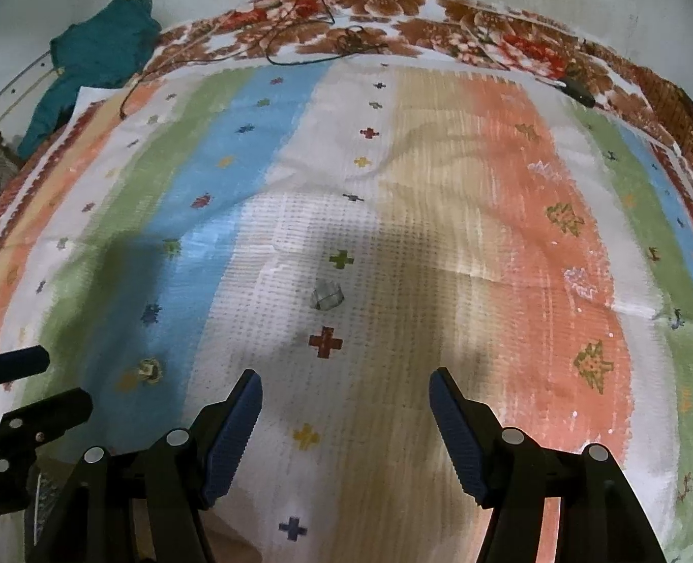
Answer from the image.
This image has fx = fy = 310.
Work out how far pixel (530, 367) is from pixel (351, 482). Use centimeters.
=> Straight line: 12.9 cm.
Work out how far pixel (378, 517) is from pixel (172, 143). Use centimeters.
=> Straight line: 42.4 cm.
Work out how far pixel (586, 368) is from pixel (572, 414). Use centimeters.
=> Straight line: 3.5 cm.
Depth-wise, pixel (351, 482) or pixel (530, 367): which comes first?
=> Pixel (351, 482) is closer.
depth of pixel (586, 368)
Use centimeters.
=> It's about 16.3 cm away.
